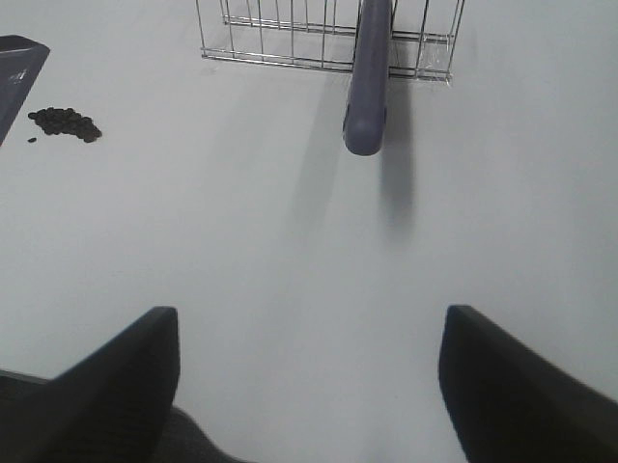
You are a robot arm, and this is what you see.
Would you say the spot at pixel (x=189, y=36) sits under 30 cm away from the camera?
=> Nope.
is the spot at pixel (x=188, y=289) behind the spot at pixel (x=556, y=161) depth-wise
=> Nope.
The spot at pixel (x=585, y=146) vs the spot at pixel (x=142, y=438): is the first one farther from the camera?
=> Yep.
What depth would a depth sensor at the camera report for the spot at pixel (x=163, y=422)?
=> 10.9 cm.
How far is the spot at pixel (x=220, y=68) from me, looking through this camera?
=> 57.3 cm.
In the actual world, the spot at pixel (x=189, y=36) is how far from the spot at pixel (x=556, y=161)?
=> 45.1 cm.
